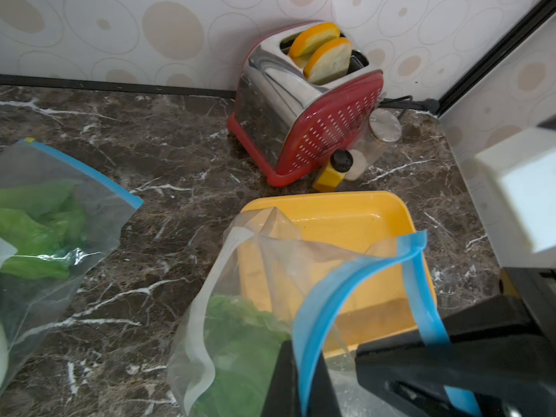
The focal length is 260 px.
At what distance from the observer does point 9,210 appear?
334 mm

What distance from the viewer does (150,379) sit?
15.30 inches

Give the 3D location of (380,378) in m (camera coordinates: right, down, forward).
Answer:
(0.051, 0.079, 0.123)

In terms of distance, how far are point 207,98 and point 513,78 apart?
76.4 cm

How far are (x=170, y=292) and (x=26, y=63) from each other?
0.48 meters

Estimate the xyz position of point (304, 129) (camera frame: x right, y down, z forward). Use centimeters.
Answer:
(4.4, -11.7, 40.5)

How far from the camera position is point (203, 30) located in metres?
0.51

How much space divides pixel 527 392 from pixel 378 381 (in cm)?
5.9

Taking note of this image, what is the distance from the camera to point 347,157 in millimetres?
480

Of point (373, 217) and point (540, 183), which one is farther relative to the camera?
point (373, 217)

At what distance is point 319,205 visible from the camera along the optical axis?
0.50m

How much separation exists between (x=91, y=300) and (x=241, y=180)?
29.9 cm

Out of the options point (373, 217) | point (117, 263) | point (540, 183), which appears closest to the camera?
point (540, 183)

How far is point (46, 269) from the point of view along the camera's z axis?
0.35m

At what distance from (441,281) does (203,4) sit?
2.320 ft

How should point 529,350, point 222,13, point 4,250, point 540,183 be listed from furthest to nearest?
1. point 222,13
2. point 4,250
3. point 529,350
4. point 540,183

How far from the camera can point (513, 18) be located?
1.847 ft

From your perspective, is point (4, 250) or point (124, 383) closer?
point (4, 250)

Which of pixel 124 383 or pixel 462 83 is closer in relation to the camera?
pixel 124 383

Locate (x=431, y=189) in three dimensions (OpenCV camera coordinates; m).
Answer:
(0.405, -0.046, 0.643)

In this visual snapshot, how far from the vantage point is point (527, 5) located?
0.54 meters

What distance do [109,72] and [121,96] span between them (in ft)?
0.20

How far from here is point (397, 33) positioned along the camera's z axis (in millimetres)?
564
